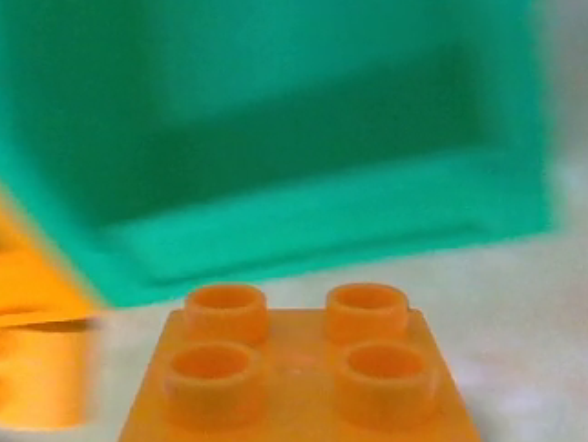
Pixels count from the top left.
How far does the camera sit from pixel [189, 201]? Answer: Approx. 219 mm
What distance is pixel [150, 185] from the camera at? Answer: Approx. 213 mm
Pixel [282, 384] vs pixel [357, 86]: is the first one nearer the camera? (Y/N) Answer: Y
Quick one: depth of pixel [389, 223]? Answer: Approx. 168 mm
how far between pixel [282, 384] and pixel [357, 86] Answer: Approx. 152 mm
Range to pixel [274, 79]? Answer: Approx. 213 mm
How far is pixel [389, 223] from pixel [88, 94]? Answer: Approx. 88 mm
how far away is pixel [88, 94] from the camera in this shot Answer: Approx. 191 mm
